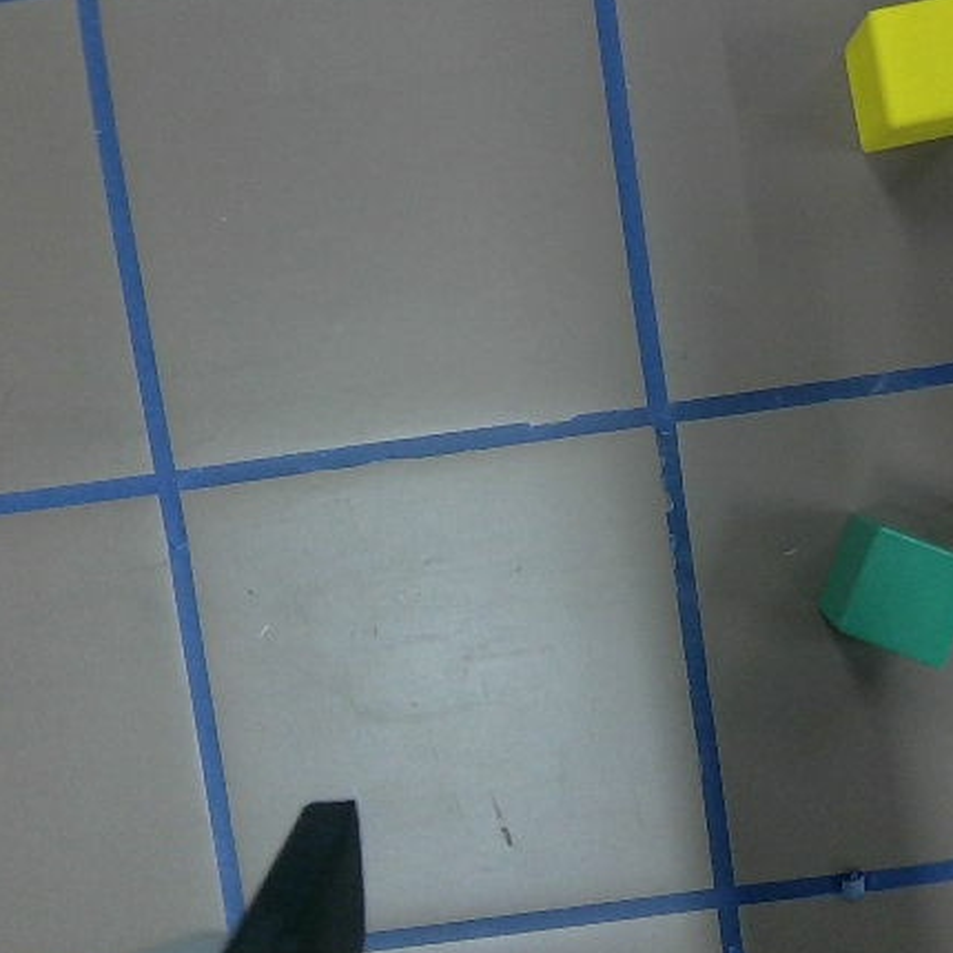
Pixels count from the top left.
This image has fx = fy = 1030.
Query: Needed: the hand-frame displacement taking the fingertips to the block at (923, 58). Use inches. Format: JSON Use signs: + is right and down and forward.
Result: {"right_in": 4.9, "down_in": -7.4, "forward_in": 11.5}
